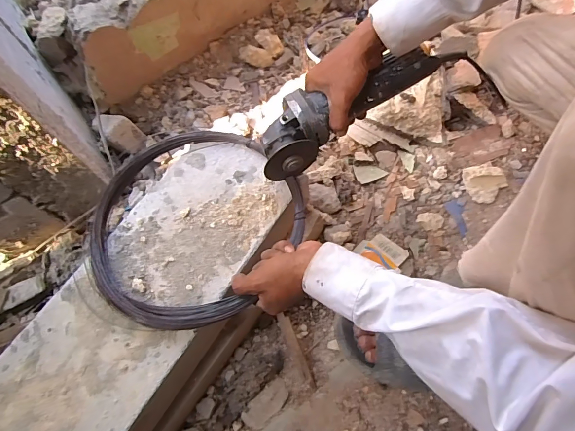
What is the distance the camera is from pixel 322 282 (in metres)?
0.395

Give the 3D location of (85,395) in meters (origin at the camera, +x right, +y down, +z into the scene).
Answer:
(-0.235, 0.209, 0.426)

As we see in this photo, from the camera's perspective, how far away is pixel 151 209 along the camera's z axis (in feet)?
1.757

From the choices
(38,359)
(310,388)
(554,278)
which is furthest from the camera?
(310,388)

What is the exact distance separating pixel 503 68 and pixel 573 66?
0.280 feet

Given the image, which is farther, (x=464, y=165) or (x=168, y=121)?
(x=168, y=121)

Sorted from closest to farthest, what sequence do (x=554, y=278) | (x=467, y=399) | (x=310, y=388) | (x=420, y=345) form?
(x=554, y=278)
(x=467, y=399)
(x=420, y=345)
(x=310, y=388)

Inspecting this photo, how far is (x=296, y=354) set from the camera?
1.815 feet

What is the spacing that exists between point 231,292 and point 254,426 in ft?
0.692

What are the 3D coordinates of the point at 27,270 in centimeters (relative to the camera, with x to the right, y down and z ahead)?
(-48.0, 10.2, 67.6)

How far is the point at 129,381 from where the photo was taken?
42.8 cm

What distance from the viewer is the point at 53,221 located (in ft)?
2.238

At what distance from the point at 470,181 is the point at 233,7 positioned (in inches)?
23.84

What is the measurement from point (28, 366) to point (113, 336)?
10.7 cm

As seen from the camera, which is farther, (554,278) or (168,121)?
(168,121)

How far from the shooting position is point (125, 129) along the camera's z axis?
751 mm

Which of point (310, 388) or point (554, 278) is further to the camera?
point (310, 388)

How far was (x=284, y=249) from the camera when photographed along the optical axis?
1.520 ft

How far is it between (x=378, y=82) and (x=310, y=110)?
3.89 inches

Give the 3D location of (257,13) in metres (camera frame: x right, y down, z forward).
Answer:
(-0.068, -0.460, 0.832)

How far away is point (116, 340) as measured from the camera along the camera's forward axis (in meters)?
0.450

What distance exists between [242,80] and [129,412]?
66.1cm

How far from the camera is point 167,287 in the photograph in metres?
0.476
